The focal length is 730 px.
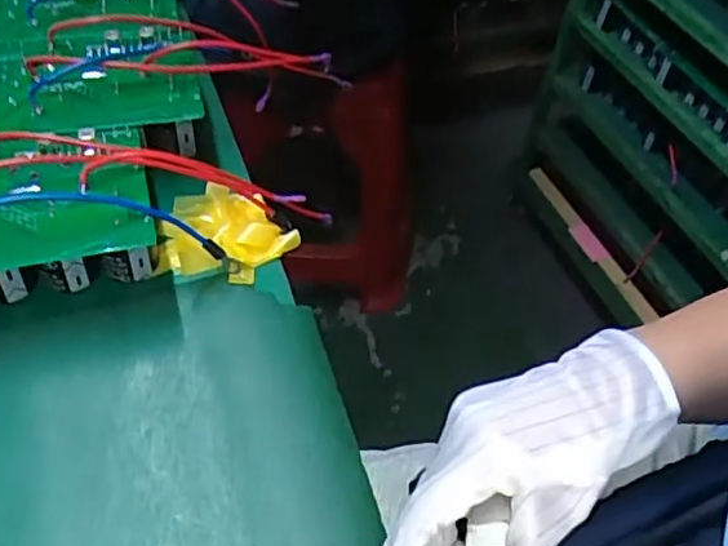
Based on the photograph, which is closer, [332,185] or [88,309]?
[88,309]

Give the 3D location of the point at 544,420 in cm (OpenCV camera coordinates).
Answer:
(8.3, 6.8, 33.9)

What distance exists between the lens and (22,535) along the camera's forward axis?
345 mm

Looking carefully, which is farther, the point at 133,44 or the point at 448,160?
the point at 448,160

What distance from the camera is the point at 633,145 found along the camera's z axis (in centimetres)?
119.9

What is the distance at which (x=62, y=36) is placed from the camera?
51.0 cm

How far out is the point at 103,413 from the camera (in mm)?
394

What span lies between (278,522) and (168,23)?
13.89 inches

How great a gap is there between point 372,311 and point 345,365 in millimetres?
111

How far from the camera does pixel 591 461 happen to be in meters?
0.34

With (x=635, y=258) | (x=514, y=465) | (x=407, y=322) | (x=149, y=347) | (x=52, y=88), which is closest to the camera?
(x=514, y=465)

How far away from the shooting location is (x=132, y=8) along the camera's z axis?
553 mm

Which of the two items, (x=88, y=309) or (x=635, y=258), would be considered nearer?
(x=88, y=309)

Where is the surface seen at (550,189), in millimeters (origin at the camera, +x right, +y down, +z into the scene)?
(359, -162, 1403)

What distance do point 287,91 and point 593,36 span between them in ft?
1.87

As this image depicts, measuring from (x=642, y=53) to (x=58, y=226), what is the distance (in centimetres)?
99.3

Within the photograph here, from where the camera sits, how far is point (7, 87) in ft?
1.57

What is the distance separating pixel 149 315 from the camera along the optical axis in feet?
1.43

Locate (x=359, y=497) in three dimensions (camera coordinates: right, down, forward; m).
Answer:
(-0.002, 0.112, 0.370)

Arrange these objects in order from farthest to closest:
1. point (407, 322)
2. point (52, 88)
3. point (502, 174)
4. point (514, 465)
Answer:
point (502, 174) → point (407, 322) → point (52, 88) → point (514, 465)

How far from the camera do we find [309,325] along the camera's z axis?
0.43m

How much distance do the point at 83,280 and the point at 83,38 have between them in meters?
0.19

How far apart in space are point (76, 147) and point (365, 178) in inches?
35.35
